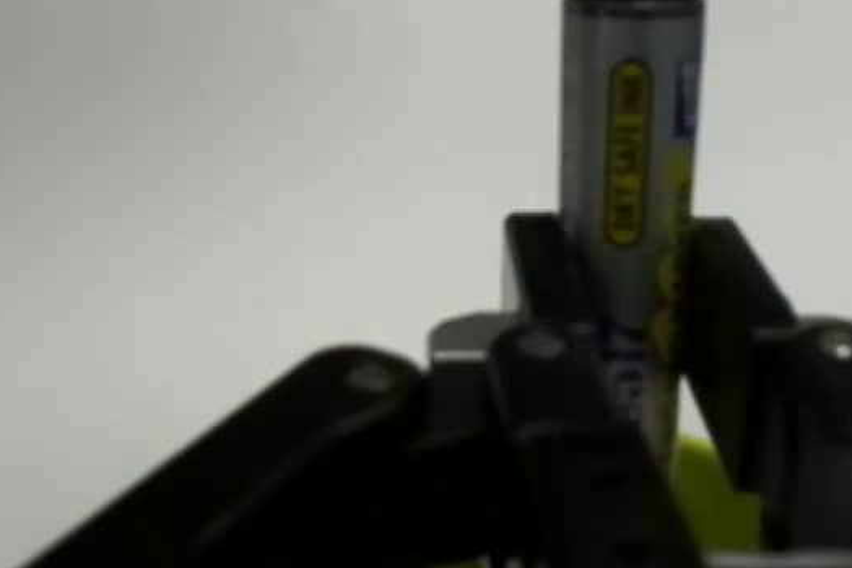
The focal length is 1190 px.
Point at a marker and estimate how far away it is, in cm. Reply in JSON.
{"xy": [636, 8], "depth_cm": 15.4}
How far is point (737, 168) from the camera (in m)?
0.34
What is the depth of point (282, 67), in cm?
34.4
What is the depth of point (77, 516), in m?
0.28
